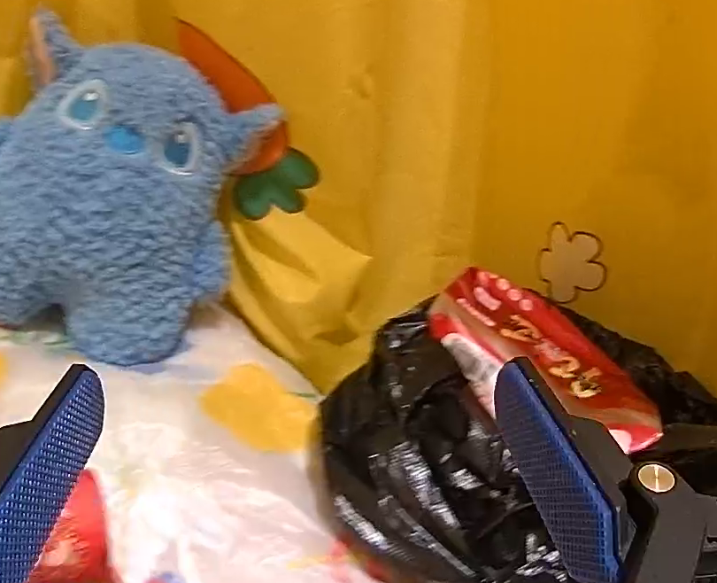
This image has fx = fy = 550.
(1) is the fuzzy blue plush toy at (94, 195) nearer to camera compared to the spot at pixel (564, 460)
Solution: No
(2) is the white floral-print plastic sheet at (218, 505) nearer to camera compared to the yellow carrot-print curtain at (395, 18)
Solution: Yes
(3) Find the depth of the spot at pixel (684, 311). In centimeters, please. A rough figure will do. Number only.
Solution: 36
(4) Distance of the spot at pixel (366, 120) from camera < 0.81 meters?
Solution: Yes
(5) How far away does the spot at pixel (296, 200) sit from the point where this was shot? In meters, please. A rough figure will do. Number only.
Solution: 0.39
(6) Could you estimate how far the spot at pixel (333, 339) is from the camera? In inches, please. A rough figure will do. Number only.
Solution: 17
